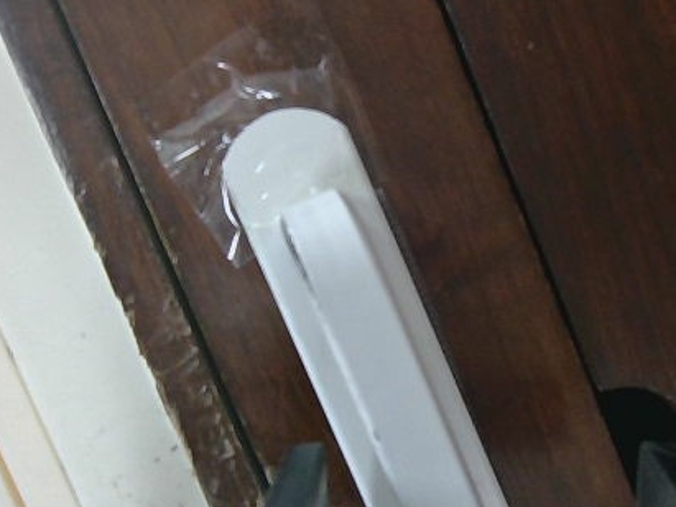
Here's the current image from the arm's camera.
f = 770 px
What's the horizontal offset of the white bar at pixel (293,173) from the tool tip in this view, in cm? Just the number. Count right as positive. -4.0
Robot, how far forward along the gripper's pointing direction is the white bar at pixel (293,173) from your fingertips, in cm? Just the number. 1.7
